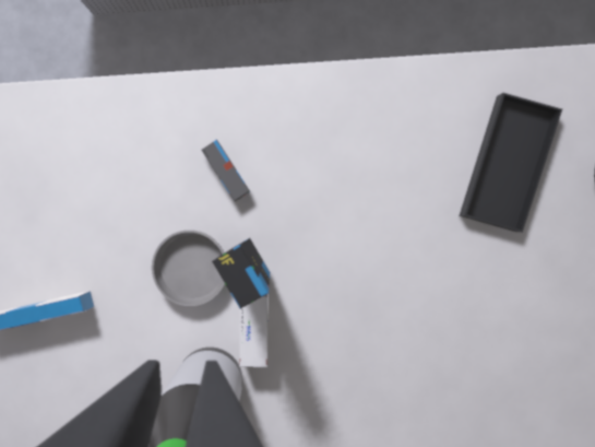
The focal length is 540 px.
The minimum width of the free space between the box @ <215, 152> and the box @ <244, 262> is 3.4 cm.
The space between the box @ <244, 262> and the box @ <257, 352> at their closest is 0.6 cm.
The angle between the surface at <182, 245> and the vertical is 90 degrees.
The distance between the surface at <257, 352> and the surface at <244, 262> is 13.6 cm.
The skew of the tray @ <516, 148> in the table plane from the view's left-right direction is 74 degrees.
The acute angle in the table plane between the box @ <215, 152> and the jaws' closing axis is 57 degrees.
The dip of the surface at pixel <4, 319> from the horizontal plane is 1 degree.
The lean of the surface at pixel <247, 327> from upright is 90 degrees.
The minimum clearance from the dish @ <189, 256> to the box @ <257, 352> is 1.6 cm.
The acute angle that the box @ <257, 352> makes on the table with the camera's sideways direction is 89 degrees.
